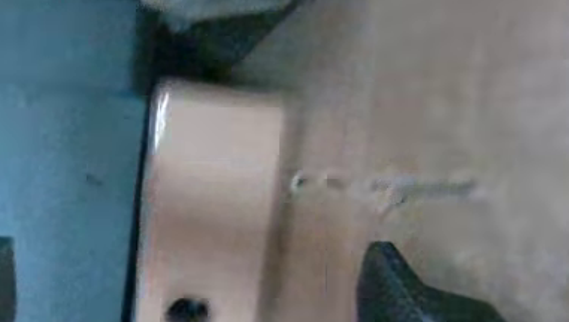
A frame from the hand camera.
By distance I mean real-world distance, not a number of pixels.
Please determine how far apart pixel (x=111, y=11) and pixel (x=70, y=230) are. That's roughly 0.099 metres.
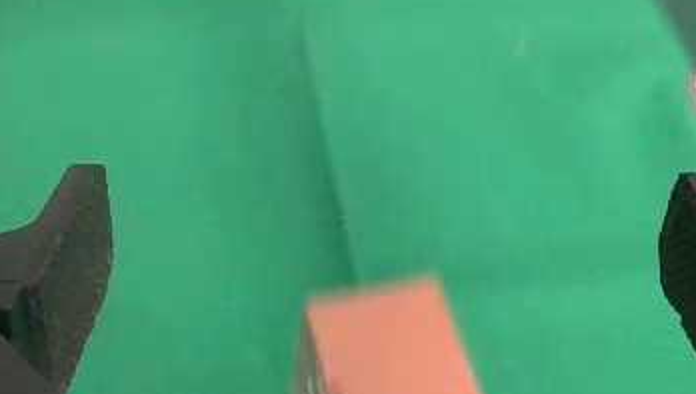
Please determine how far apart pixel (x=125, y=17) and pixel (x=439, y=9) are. That's roughly 0.269 metres.
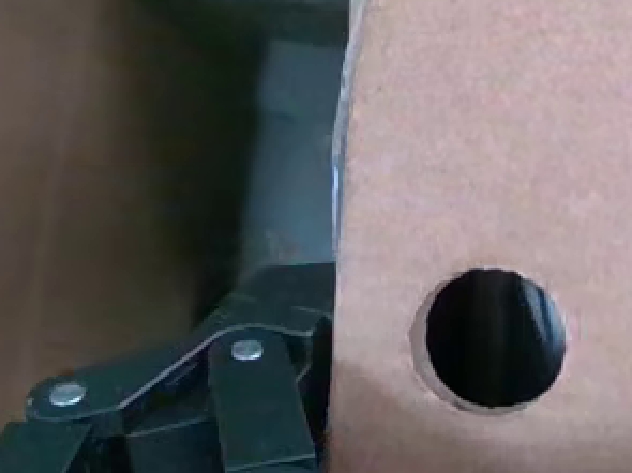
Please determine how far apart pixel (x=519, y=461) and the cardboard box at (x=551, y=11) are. That's roughly 0.057 metres.
